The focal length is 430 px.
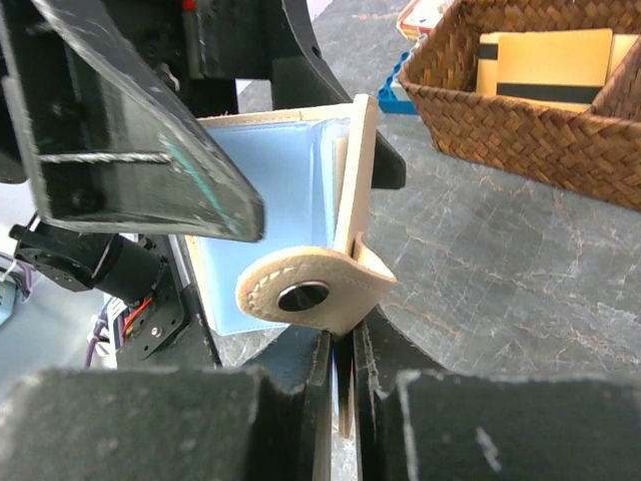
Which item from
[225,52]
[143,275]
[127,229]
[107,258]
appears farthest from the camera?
[143,275]

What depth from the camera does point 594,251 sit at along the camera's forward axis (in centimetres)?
25.5

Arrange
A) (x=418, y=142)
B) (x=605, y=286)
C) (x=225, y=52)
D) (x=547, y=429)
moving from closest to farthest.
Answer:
(x=547, y=429) < (x=225, y=52) < (x=605, y=286) < (x=418, y=142)

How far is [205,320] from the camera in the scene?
1.452 ft

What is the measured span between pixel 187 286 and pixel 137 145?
1.209ft

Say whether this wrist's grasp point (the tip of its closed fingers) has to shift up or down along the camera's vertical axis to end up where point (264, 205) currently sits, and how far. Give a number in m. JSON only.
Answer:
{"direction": "up", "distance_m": 0.027}

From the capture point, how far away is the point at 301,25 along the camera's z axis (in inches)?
8.48

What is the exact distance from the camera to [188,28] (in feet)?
0.611

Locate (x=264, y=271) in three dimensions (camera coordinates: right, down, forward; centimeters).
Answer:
(-1.0, 0.5, 7.8)

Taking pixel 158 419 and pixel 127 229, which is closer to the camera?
pixel 158 419

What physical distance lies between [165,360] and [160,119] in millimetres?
363

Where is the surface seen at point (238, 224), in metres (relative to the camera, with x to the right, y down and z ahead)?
(-0.022, -0.004, 0.122)

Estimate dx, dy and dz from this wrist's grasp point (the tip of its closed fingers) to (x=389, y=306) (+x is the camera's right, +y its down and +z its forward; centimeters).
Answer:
(4.4, 3.2, 17.3)

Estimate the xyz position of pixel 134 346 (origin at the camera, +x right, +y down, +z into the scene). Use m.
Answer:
(-0.197, 0.113, 0.473)

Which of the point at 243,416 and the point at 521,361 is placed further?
the point at 521,361

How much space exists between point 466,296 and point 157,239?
1.324ft

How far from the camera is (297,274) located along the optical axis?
0.266ft

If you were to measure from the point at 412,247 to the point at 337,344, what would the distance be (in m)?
0.256

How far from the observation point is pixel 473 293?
0.288 metres

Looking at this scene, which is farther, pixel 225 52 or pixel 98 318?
pixel 98 318

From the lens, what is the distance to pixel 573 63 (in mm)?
291

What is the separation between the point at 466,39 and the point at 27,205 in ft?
1.358

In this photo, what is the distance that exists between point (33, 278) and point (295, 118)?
2.598 feet

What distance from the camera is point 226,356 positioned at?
39.7 cm

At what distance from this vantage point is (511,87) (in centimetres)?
33.6

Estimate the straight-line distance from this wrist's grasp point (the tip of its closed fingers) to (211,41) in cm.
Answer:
12.5

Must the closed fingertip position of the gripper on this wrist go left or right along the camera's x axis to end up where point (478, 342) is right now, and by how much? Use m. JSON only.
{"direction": "right", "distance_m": 0.093}
